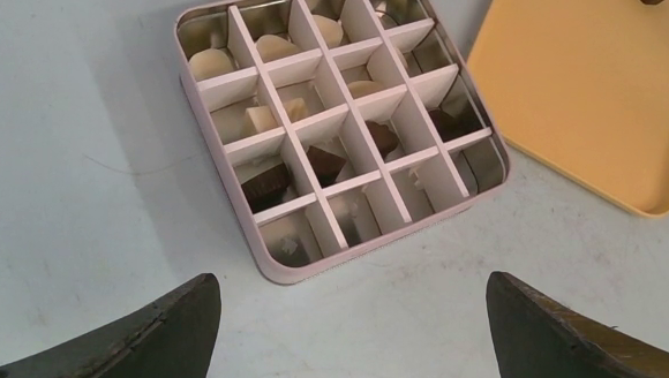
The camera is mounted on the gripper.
**Which one is less deep in the scene, the point at [638, 119] or the point at [237, 284]?**
The point at [237, 284].

**How do the point at [200, 119] and the point at [617, 153] compare, which is closer to the camera?**
The point at [200, 119].

**For this image, determine the depth of the point at [660, 293].**
Approximately 395 millimeters.

**As seen in the photo, which lies farther from the camera: the point at [158, 326] or the point at [347, 304]?**
The point at [347, 304].

